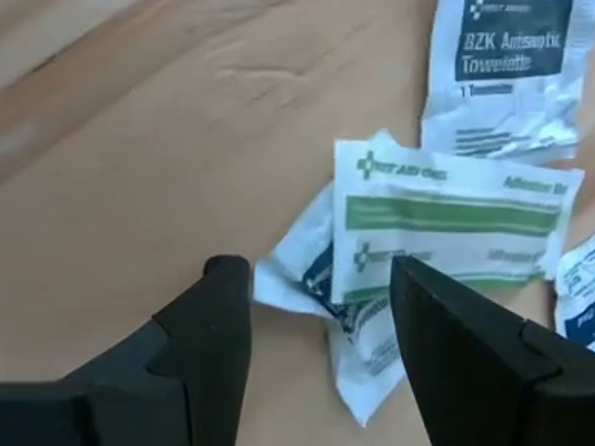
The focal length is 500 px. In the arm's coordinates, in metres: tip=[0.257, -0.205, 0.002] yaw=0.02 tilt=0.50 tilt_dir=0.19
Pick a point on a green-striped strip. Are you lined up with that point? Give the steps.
Green-striped strip: at (374, 213)
Spot straight below the gripper: (325, 280)
Gap right in the picture ≈ 0.010 m
Gap up in the picture ≈ 0.014 m
Picture right, in the arm's axes = (cos(yaw), sin(yaw)) = (cos(0.02), sin(0.02)) = (1.000, 0.020)
Picture up, in the arm's axes = (-sin(yaw), cos(yaw)) = (-0.020, 1.000)
Move = gap right × picture right + gap up × picture up = 0.010 × (1.000, 0.020) + 0.014 × (-0.020, 1.000) = (0.010, 0.014) m
Target = tip + move = (0.257, -0.205) + (0.010, 0.014) = (0.267, -0.191) m
Length of the move = √(0.010² + 0.014²) = 0.017 m
Lined up (within 0.02 m)? 0.017 < 0.02, so yes
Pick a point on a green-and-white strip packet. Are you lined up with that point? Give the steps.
Green-and-white strip packet: at (466, 213)
Spot straight below the gripper: (325, 280)
Gap right in the picture ≈ 0.037 m
Gap up in the picture ≈ 0.010 m
Picture right, in the arm's axes = (cos(yaw), sin(yaw)) = (cos(0.02), sin(0.02)) = (1.000, 0.020)
Picture up, in the arm's axes = (-sin(yaw), cos(yaw)) = (-0.020, 1.000)
Move = gap right × picture right + gap up × picture up = 0.037 × (1.000, 0.020) + 0.010 × (-0.020, 1.000) = (0.037, 0.011) m
Target = tip + move = (0.257, -0.205) + (0.037, 0.011) = (0.294, -0.194) m
Length of the move = √(0.037² + 0.011²) = 0.039 m
Lined up (within 0.02 m)? 0.039 ≥ 0.02, so no
